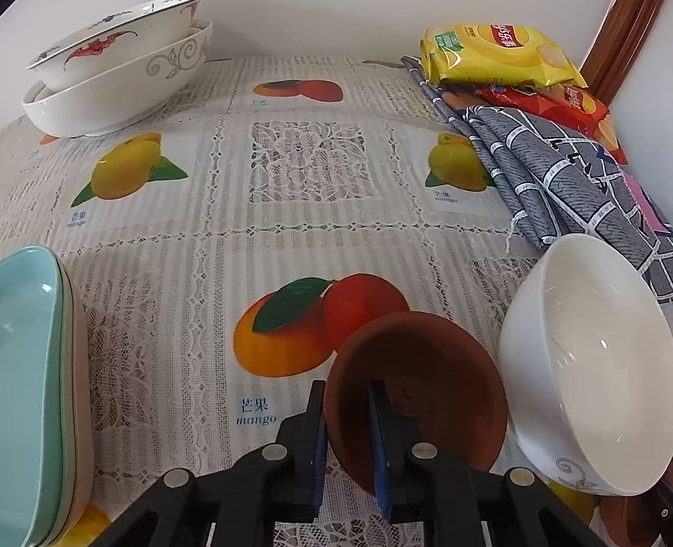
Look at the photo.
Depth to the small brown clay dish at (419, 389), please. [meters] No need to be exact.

0.12m

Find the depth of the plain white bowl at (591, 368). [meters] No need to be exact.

0.14m

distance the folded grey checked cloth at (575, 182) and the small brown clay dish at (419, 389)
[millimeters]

164mm

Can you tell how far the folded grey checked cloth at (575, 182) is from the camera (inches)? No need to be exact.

6in

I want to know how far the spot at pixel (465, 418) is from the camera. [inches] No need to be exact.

4in

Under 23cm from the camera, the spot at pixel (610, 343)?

yes

